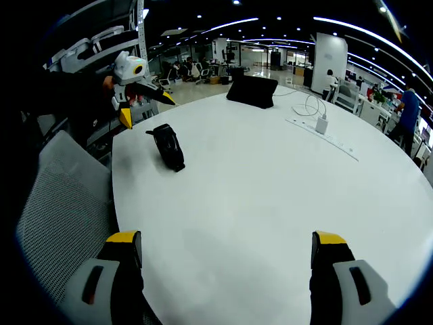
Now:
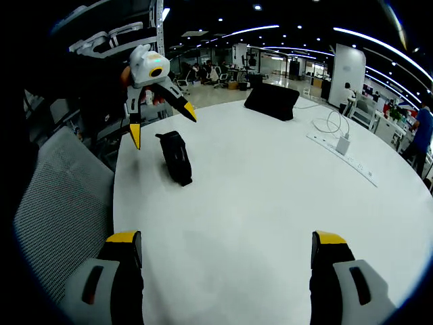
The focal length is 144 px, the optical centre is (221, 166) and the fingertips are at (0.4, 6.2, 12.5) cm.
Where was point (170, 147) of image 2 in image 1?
[162, 138]
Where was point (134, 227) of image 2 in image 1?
[134, 226]
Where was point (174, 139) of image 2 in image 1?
[166, 131]
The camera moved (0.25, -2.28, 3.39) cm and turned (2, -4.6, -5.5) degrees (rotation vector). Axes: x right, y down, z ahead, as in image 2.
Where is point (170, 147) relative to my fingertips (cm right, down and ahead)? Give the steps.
In image 1: (162, 138)
Lens distortion: small
Corrected for the turn = (162, 138) rotated by (-2, 4.6, 5.5) degrees = (178, 139)
Shift in x = 178 − 170 = 8 px, too small to triangulate
Depth by eye ≈ 24.9 cm
Right of the camera ≈ -9.4 cm
Down from the camera ≈ -3.4 cm
From the fingertips = (right, down, depth) − fingertips = (-9.4, -3.4, 24.9) − (0.4, 6.2, 12.5) = (-9.8, -9.6, 12.4) cm
Between the fingers? no
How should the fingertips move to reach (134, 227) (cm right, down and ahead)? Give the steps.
In image 1: (134, 226)
Lens distortion: too large to triangulate
Depth by eye ≈ 20.3 cm
Right of the camera ≈ -15.5 cm
Down from the camera ≈ 10.8 cm
From the fingertips = (right, down, depth) − fingertips = (-15.5, 10.8, 20.3) − (0.4, 6.2, 12.5) = (-15.9, 4.6, 7.8) cm
Between the fingers? no
